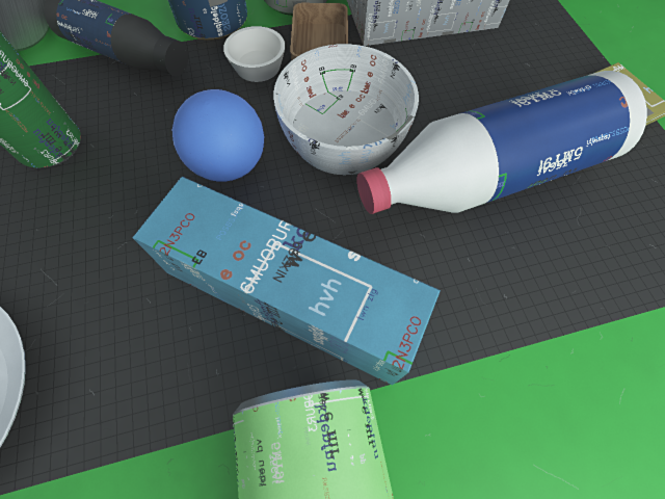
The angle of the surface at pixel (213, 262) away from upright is 90°.
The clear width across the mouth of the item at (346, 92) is 10.6 centimeters.
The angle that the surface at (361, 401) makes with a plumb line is 37°.
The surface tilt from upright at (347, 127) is 90°.
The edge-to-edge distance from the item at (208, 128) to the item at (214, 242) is 2.2 centimeters.
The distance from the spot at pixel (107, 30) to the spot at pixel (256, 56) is 12.8 centimeters.
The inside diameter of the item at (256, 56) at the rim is 4.9 centimeters.
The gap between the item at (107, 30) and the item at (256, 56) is 3.3 centimeters.
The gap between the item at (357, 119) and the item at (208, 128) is 1.4 centimeters.
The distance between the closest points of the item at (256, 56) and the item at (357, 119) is 3.6 centimeters.
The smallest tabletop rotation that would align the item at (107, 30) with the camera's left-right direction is 27°.
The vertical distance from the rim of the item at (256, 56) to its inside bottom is 1.9 centimeters.
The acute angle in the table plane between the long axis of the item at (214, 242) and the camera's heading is 65°.
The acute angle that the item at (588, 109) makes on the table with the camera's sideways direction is 21°.
